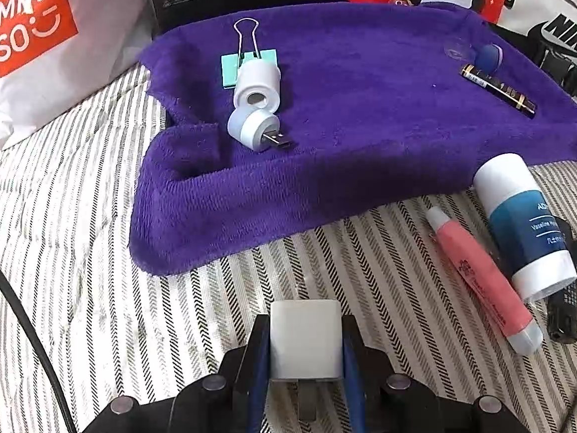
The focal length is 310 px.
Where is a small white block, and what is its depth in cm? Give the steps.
Location: (304, 328)
Edge pixels: (305, 300), (306, 379)
Size in pixels = √((306 - 305)² + (379 - 300)²) = 79 px
Real size ≈ 2.7 cm
Depth = focal length × real size / size in pixels = 310 × 2.7 / 79 = 10.6 cm
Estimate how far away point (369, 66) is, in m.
0.218
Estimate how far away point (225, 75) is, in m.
0.195
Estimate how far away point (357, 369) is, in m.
0.081
